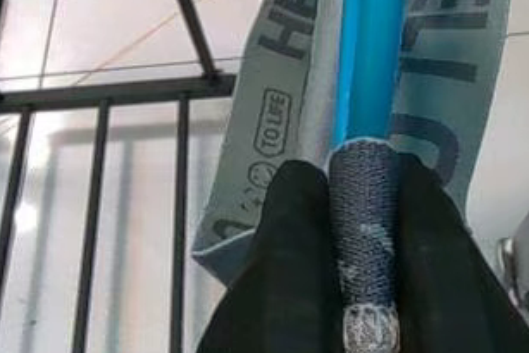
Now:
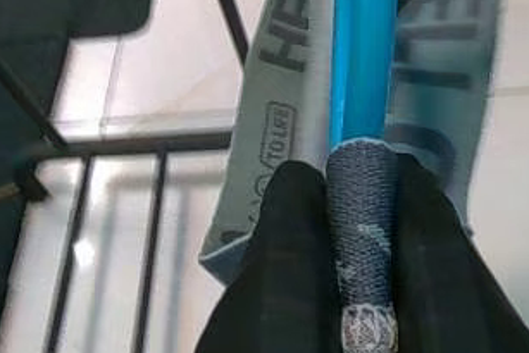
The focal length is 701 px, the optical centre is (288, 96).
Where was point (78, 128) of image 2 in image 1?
[16, 82]
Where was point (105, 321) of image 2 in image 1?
[50, 275]
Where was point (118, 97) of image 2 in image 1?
[57, 50]
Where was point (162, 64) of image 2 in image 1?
[102, 16]
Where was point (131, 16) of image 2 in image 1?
out of view
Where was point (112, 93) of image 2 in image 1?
[51, 46]
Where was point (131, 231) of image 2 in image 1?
[75, 185]
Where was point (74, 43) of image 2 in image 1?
out of view
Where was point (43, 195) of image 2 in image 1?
out of view
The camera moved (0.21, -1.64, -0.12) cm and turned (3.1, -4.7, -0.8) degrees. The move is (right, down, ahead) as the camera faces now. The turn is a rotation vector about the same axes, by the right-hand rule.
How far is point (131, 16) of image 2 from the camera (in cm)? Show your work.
Match in image 1: out of view, so can't triangulate
Depth by eye ≈ 120.6 cm
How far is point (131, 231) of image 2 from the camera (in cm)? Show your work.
Match in image 1: (75, 185)
Lens distortion: small
With the camera's turn undone = (75, 185) rotated by (-3.1, 4.7, 0.8) degrees = (134, 219)
Shift in y = 219 - 231 = -12 px
Pixels from centre = 219 - 96 = 123 px
Depth = (focal length × move down - pixels from centre × move ahead) / shift = (701 × (-1.64) - 123 × (-0.12)) / (-12) = (-1149.64 - (-14.76)) / (-12) = -1134.88 / (-12) = 94.6 cm
